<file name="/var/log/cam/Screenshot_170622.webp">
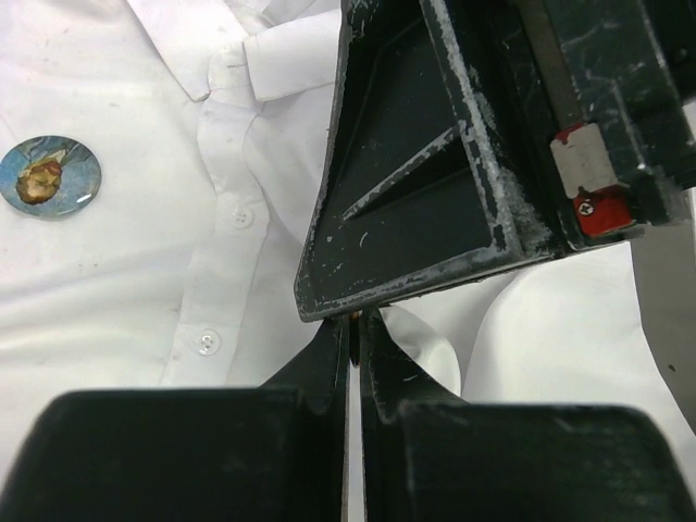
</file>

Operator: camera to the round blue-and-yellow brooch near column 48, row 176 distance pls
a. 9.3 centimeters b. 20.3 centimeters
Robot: b. 20.3 centimeters
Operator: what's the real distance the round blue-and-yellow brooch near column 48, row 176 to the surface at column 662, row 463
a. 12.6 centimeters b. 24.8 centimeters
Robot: b. 24.8 centimeters
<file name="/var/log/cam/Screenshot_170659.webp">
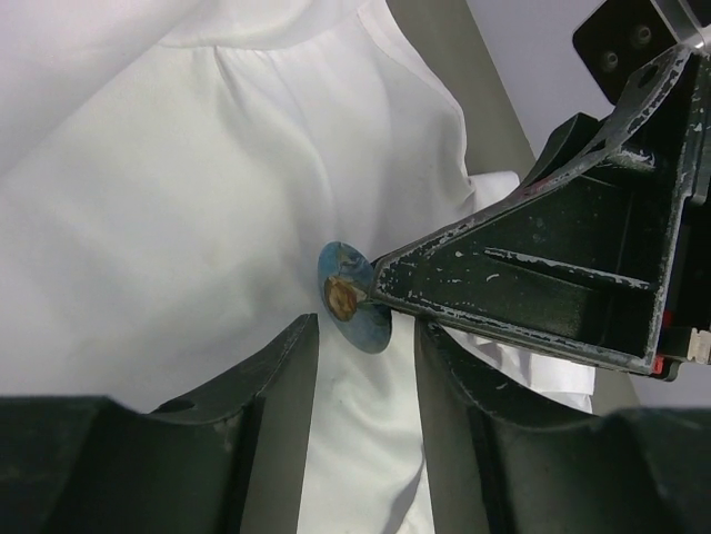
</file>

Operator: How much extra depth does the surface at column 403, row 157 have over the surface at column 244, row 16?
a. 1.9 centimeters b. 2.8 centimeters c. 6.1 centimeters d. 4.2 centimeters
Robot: c. 6.1 centimeters
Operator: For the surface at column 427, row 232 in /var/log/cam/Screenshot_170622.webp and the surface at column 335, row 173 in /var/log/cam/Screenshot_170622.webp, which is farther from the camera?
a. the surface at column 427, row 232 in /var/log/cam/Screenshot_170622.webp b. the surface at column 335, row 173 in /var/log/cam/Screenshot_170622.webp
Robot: b. the surface at column 335, row 173 in /var/log/cam/Screenshot_170622.webp
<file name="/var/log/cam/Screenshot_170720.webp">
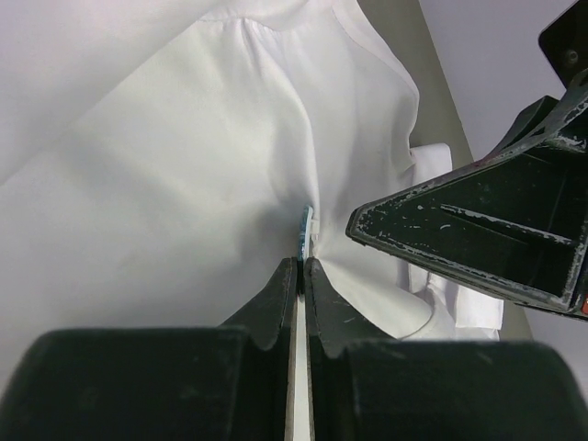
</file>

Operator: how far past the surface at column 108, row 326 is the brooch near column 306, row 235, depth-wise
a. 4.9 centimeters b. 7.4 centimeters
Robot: a. 4.9 centimeters
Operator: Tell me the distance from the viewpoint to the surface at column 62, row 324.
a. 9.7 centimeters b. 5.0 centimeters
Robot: a. 9.7 centimeters
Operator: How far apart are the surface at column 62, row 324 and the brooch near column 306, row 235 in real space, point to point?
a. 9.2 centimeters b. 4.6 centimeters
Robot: a. 9.2 centimeters
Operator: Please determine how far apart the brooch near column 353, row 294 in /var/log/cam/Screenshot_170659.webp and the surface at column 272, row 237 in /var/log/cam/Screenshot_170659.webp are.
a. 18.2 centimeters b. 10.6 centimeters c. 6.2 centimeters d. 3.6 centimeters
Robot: d. 3.6 centimeters
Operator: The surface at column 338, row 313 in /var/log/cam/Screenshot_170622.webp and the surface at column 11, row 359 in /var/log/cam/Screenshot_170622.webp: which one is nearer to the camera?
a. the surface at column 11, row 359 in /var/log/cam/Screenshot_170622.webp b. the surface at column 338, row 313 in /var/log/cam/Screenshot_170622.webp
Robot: b. the surface at column 338, row 313 in /var/log/cam/Screenshot_170622.webp
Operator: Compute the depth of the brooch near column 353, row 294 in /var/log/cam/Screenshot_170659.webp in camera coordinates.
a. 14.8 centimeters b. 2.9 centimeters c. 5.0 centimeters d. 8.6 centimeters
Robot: a. 14.8 centimeters
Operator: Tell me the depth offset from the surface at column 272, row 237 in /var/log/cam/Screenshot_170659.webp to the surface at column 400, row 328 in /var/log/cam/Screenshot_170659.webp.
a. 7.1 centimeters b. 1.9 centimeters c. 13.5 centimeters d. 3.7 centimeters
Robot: d. 3.7 centimeters
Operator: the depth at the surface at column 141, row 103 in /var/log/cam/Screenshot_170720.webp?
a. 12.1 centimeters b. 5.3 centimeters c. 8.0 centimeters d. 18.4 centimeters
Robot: a. 12.1 centimeters
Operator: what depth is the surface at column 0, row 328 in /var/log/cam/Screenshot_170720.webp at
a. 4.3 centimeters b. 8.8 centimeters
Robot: b. 8.8 centimeters
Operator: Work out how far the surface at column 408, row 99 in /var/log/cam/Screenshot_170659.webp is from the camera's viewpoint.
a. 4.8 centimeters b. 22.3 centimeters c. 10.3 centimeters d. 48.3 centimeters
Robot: b. 22.3 centimeters
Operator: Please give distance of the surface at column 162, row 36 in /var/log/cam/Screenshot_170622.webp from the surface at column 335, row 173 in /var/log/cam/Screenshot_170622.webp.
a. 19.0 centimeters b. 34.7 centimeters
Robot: a. 19.0 centimeters
